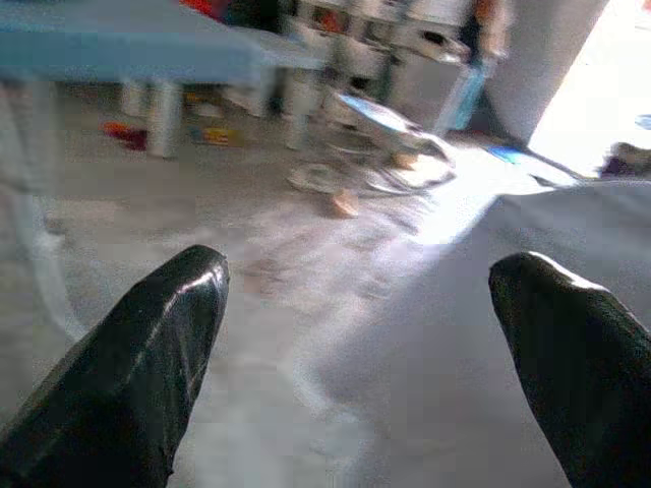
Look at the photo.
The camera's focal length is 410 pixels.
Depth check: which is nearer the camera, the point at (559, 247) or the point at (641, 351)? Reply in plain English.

Between the point at (559, 247) and the point at (641, 351), the one closer to the camera is the point at (641, 351).

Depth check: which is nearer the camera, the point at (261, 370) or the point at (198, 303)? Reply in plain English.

Between the point at (261, 370) and the point at (198, 303), the one closer to the camera is the point at (198, 303).

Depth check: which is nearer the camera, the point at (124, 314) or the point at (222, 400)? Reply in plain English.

Between the point at (124, 314) and the point at (222, 400), the one closer to the camera is the point at (124, 314).

